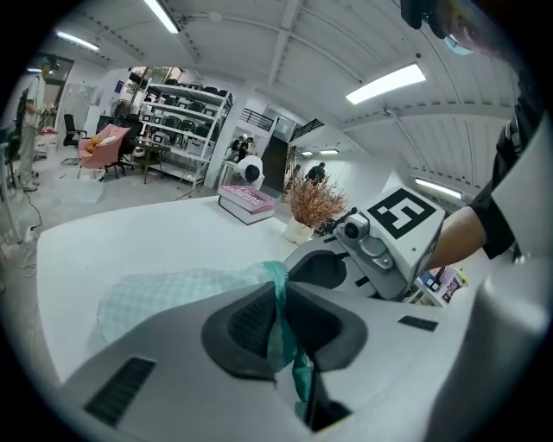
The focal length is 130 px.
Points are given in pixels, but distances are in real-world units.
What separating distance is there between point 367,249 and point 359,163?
14.648ft

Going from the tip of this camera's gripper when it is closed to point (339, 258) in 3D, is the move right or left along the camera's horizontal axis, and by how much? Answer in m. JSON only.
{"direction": "right", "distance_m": 0.063}

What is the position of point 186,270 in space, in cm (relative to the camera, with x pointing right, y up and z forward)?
(-15.5, -8.6, 18.7)

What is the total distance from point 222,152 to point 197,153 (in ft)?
1.905

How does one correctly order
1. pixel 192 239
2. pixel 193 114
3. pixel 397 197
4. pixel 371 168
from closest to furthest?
pixel 397 197 → pixel 192 239 → pixel 193 114 → pixel 371 168

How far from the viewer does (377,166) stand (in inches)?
111.45

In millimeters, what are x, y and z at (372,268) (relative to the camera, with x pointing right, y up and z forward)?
(91, -46, 104)

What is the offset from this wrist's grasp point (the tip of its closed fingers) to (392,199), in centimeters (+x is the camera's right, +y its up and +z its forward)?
(11.7, 7.6, 0.3)

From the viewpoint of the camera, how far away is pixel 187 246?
0.778 feet

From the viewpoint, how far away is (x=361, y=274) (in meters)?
0.108

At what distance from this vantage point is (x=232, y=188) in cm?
47.6

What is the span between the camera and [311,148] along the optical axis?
5121 mm

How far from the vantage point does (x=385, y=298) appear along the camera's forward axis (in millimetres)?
83

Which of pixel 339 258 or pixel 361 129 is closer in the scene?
pixel 339 258

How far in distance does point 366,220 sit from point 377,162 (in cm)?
406.6

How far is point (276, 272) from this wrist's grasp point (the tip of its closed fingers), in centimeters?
1.2

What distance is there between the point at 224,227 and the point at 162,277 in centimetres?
22.7

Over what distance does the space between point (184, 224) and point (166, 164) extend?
10.635ft

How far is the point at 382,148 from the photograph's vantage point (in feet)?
8.561

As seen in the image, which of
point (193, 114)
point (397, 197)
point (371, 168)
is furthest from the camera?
point (371, 168)

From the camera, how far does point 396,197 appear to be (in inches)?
4.39

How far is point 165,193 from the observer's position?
168.0 centimetres

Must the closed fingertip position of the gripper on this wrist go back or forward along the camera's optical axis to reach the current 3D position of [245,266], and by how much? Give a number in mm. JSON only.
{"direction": "forward", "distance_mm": 163}

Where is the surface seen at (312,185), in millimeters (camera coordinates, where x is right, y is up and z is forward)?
(115, 116, 413)

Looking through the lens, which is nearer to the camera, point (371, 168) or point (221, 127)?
point (221, 127)

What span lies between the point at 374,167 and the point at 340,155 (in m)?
1.692

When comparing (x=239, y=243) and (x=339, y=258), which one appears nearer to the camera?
(x=339, y=258)
